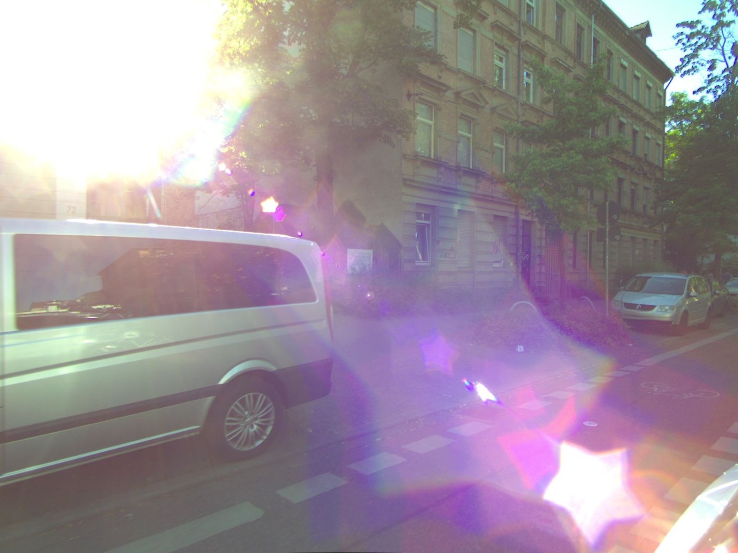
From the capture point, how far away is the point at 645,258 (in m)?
30.9

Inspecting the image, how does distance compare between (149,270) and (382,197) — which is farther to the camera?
(382,197)

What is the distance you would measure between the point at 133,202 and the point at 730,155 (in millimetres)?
33350

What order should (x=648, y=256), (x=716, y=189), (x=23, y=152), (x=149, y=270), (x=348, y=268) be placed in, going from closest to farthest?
1. (x=149, y=270)
2. (x=23, y=152)
3. (x=348, y=268)
4. (x=716, y=189)
5. (x=648, y=256)

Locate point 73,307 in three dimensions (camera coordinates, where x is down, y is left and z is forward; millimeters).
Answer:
(197, 1946, 2918)

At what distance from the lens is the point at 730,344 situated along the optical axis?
34.8 feet

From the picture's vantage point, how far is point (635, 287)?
1366 cm

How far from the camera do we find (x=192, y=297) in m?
3.33

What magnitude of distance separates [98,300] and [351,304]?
930 centimetres

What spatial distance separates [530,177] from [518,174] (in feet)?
0.93

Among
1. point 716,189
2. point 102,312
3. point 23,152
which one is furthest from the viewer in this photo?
point 716,189

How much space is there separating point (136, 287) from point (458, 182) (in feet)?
49.4

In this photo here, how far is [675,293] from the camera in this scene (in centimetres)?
1269

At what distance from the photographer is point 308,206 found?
18.0 meters

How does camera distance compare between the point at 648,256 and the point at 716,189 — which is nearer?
the point at 716,189

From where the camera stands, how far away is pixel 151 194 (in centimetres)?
2976

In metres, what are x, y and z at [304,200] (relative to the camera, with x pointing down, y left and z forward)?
(-3.04, 2.69, 18.85)

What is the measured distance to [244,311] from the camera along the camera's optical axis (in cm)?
369

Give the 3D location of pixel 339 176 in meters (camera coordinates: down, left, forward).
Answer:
(-3.61, 1.11, 17.16)

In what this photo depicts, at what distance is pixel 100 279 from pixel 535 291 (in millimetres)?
17832

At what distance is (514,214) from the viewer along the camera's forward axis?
19685 millimetres

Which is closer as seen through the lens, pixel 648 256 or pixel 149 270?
pixel 149 270

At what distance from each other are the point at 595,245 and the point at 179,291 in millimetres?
26594
